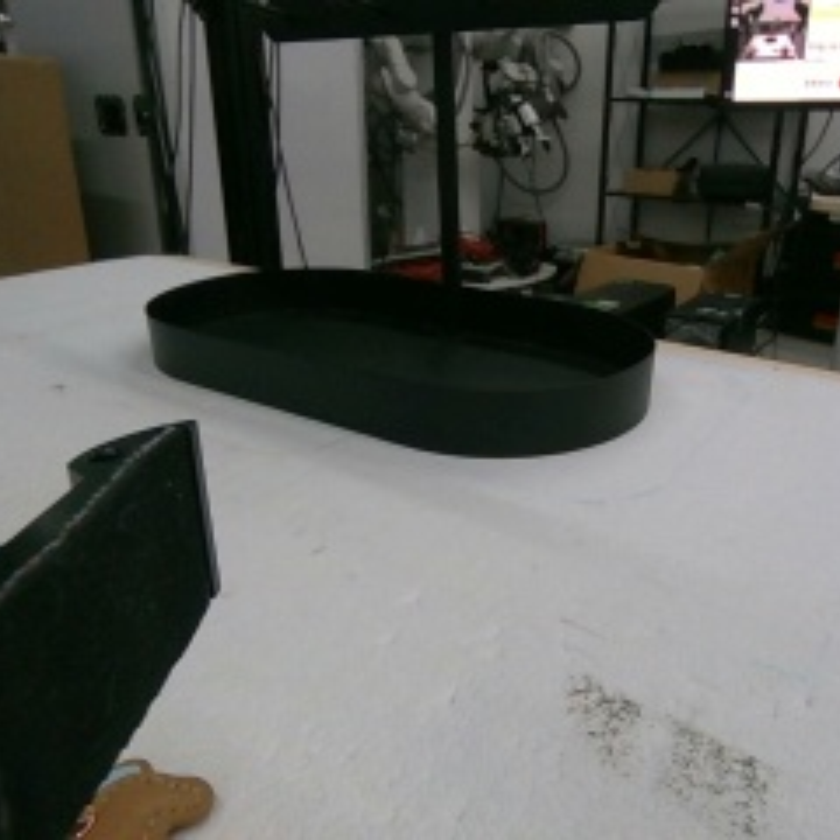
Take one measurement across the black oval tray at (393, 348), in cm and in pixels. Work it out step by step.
Physical size ≈ 24.8 cm
Opposite edges: (153, 323), (644, 398)
Size in the image = √((644 - 153)² + (398 - 323)²) = 497 px
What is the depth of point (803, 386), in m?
0.391
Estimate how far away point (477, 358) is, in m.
0.427
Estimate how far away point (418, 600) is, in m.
0.219
